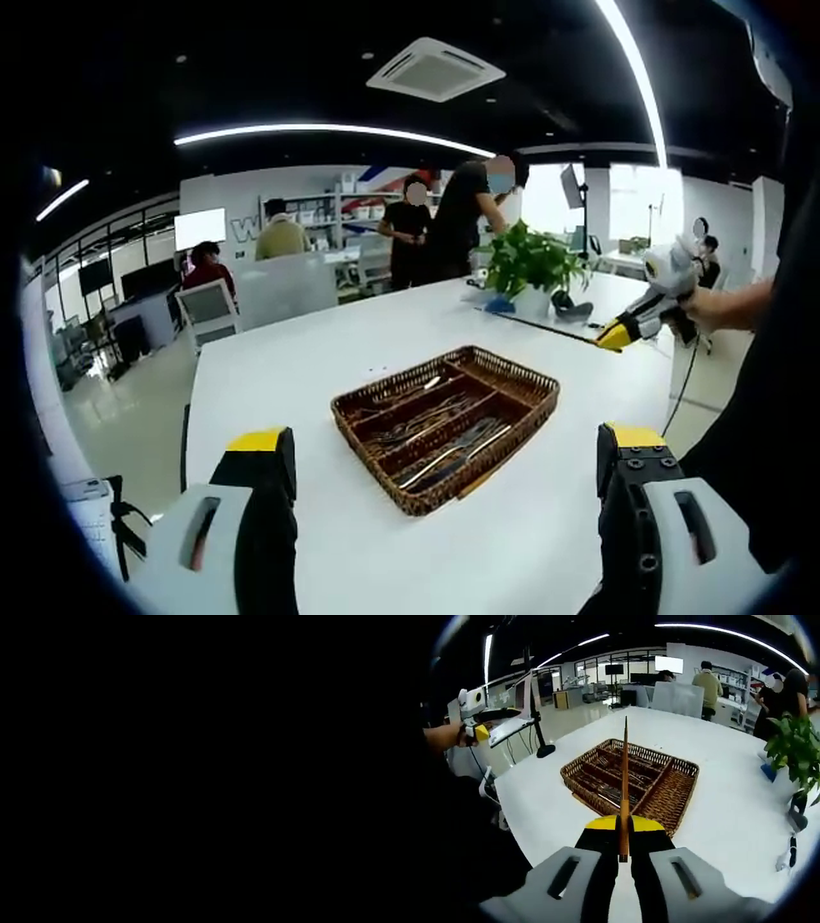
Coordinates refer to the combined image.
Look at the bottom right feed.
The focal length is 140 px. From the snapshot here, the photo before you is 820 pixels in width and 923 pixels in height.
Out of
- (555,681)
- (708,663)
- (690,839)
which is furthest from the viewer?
(555,681)

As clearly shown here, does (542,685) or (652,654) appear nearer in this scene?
(652,654)

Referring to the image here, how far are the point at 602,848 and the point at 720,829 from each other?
0.325m

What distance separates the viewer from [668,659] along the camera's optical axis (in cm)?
224.8

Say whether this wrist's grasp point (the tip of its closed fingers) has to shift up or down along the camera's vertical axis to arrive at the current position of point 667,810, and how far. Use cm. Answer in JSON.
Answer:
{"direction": "down", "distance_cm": 7.4}

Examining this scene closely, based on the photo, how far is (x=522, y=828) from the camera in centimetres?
25.4

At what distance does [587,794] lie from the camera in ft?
1.028

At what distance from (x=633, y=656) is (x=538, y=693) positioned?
4.603 meters

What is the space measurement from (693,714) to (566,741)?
0.947 meters

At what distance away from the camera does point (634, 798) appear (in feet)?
1.108

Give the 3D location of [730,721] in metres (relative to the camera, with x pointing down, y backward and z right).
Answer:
(-0.726, -2.028, 2.181)

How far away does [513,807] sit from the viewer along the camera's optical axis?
1.006ft

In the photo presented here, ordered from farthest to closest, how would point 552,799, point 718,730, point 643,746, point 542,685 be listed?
point 542,685, point 718,730, point 643,746, point 552,799

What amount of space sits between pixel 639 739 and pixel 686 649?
5.332 m

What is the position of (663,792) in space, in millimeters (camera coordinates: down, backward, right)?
(95, -351, 114)

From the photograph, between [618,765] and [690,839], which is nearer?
[690,839]

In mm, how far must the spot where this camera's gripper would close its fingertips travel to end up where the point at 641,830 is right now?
48

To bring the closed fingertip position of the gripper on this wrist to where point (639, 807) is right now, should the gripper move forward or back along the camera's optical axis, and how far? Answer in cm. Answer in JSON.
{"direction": "forward", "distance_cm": 15.5}

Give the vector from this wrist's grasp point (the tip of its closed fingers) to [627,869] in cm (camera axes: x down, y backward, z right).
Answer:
(15.7, -6.6, -0.3)

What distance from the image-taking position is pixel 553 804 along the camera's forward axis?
1.093 ft

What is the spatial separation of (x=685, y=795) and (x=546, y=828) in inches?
14.77

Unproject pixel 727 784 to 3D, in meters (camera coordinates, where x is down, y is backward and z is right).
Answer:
(0.088, -0.343, 0.352)

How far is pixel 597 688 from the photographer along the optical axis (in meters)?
5.281

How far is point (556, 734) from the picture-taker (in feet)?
9.364

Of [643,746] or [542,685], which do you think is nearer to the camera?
[643,746]

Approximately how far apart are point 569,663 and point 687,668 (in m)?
5.455

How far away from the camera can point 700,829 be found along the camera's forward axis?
0.799 ft
